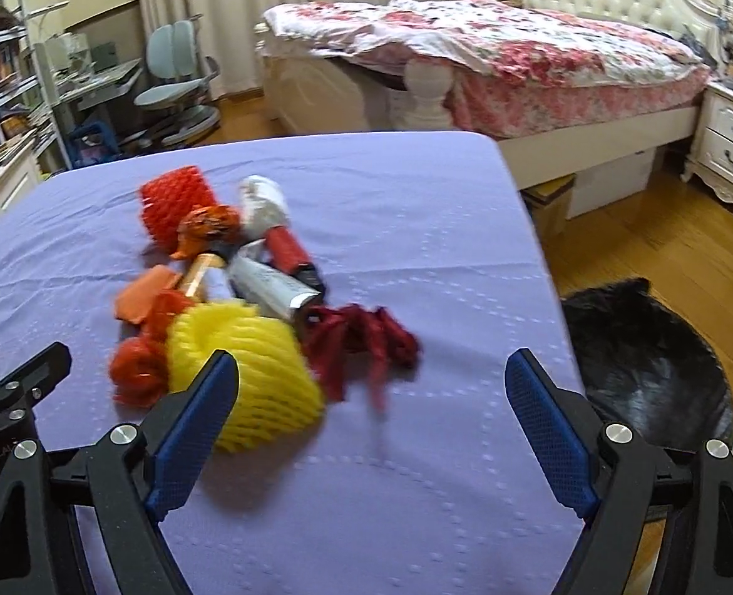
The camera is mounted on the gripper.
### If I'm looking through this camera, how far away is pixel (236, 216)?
Pixel (236, 216) sits about 29.3 centimetres away.

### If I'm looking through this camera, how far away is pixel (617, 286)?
Pixel (617, 286) sits about 37.8 centimetres away.

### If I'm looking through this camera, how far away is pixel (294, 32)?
Pixel (294, 32) sits about 116.5 centimetres away.

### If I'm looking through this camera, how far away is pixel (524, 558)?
Pixel (524, 558) sits about 12.8 centimetres away.

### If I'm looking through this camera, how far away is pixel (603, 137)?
Pixel (603, 137) sits about 97.5 centimetres away.

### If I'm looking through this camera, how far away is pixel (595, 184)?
Pixel (595, 184) sits about 115.2 centimetres away.

